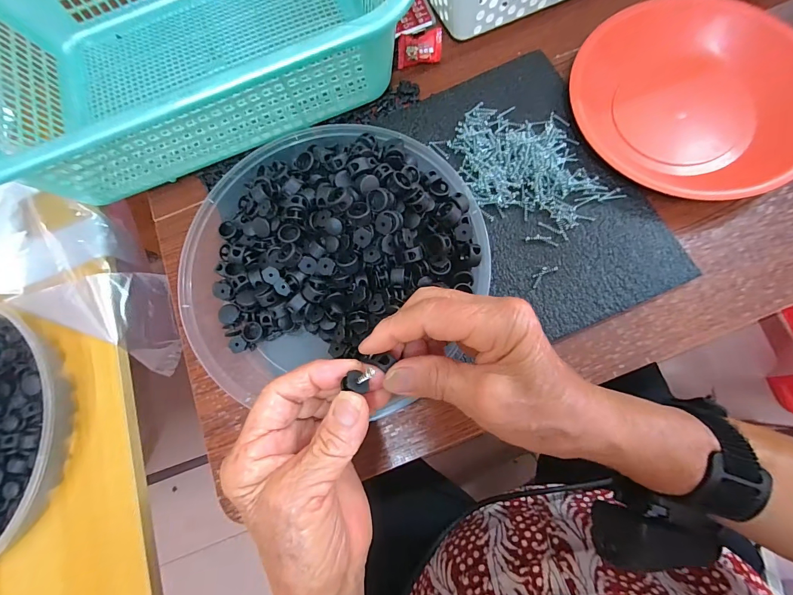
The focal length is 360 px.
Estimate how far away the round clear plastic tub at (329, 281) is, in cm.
27.3
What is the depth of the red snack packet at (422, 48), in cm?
35.1
